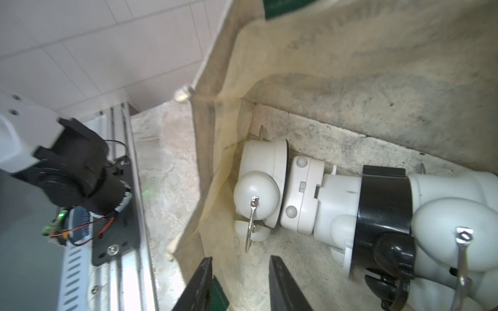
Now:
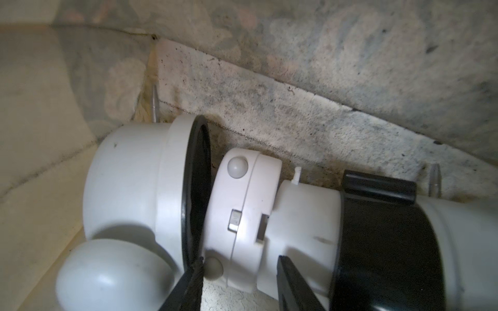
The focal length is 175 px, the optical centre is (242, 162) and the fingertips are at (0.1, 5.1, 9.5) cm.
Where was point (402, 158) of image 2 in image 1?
[403, 164]
